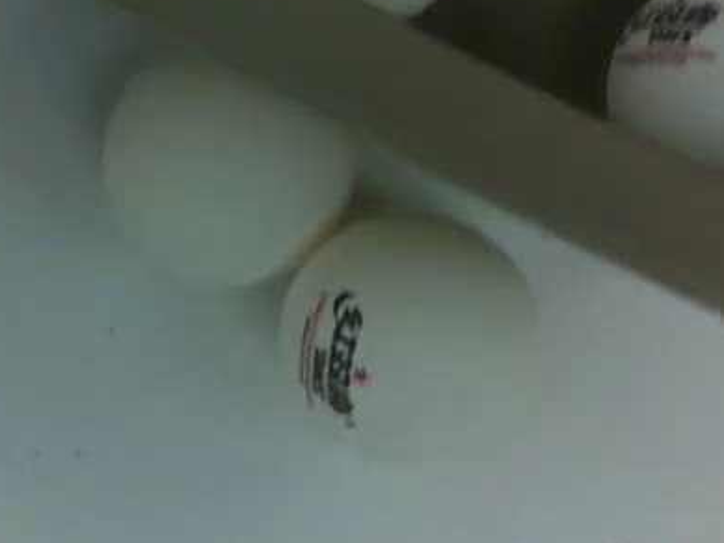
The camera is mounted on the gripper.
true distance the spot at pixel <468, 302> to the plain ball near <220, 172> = 42mm.
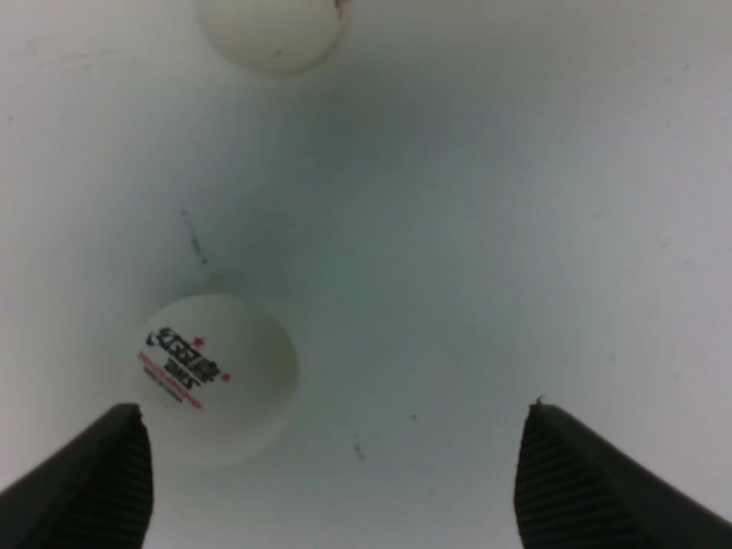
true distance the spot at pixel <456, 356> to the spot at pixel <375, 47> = 95mm.
